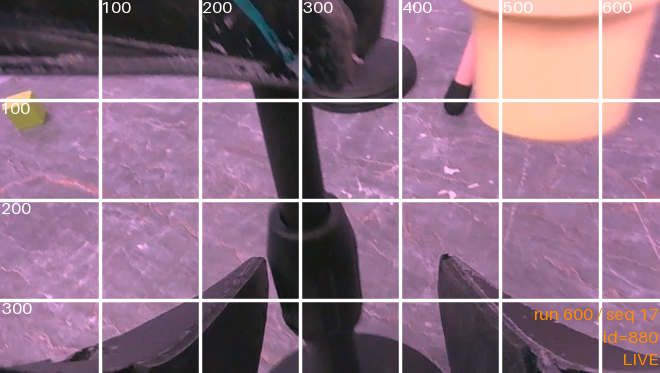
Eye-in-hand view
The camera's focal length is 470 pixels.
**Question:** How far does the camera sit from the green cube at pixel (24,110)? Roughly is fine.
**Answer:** 47 cm.

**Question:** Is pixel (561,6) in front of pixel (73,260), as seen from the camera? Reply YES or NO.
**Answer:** YES.

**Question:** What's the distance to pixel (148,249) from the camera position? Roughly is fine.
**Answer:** 33 cm.

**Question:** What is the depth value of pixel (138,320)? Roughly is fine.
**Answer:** 29 cm.

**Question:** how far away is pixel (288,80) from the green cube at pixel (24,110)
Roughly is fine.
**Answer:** 49 cm.

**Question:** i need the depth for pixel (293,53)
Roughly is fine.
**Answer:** 8 cm.

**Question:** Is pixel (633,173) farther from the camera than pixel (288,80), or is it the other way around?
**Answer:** Pixel (633,173).

